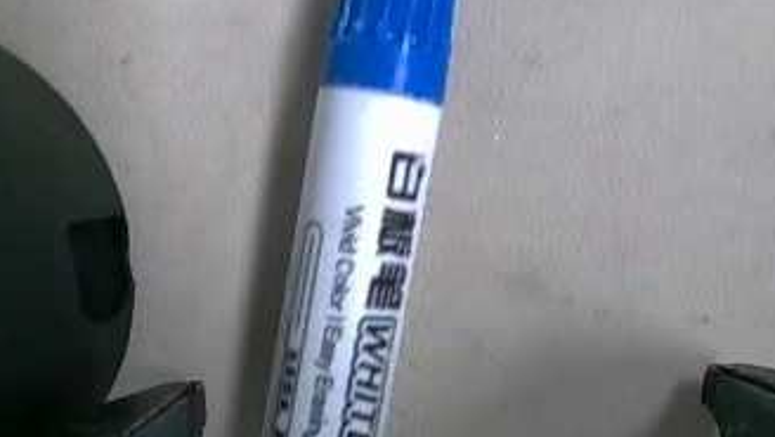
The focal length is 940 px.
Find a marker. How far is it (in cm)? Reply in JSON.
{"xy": [339, 322], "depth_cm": 9.7}
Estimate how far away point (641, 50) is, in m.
0.101
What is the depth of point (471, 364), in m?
0.109
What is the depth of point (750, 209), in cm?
10.3
